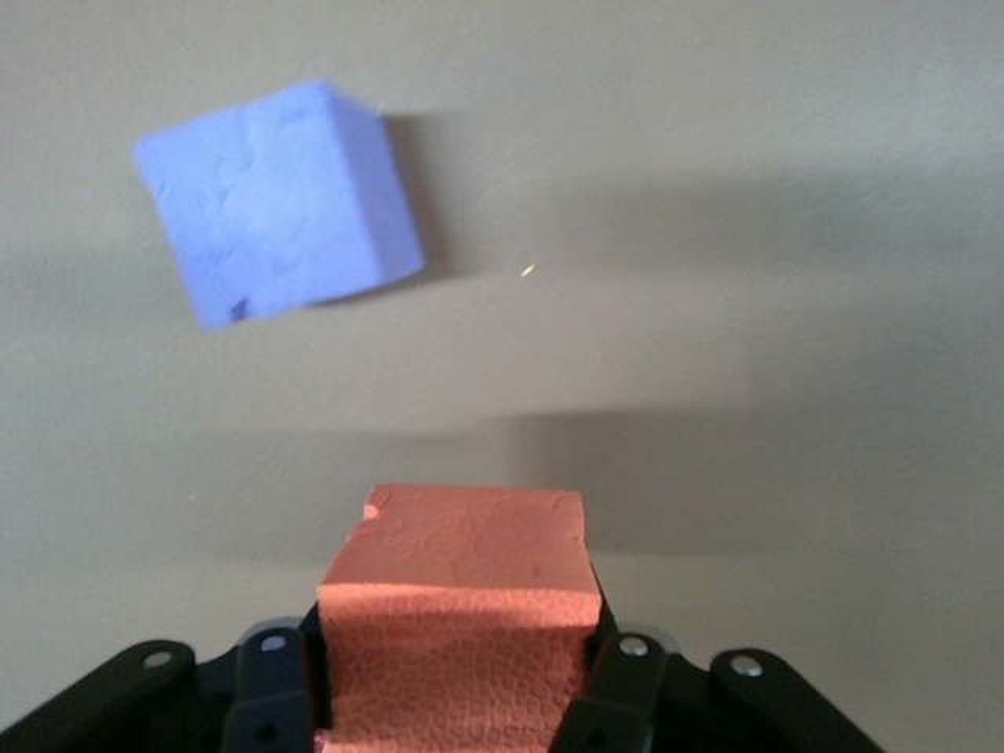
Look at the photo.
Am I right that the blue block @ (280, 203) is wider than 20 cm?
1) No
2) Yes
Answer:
1)
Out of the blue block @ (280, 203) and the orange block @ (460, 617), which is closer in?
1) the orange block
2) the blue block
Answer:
1)
